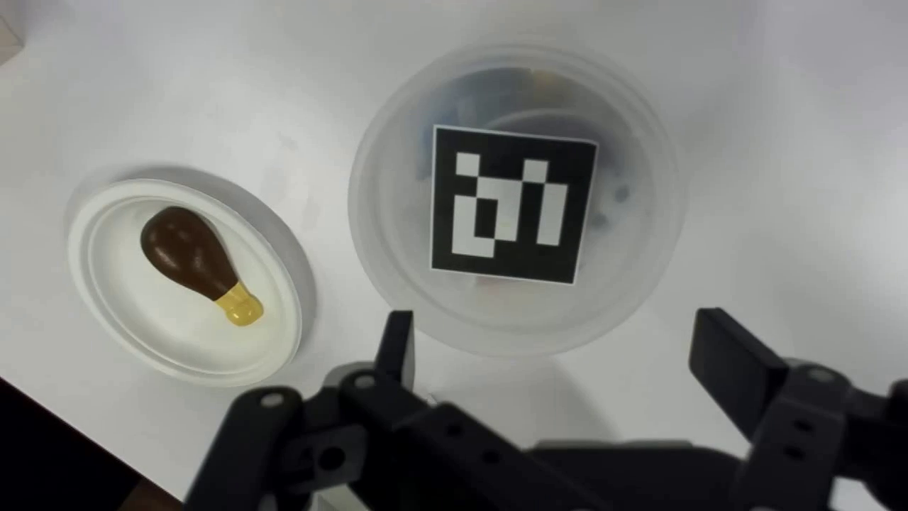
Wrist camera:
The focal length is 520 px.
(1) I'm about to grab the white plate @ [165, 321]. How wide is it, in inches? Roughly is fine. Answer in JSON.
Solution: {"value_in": 6}
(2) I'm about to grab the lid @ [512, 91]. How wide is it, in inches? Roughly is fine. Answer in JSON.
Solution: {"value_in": 5}
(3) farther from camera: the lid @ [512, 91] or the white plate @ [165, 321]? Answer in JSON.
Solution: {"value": "white plate"}
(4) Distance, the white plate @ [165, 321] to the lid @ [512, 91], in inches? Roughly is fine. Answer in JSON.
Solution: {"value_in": 12}
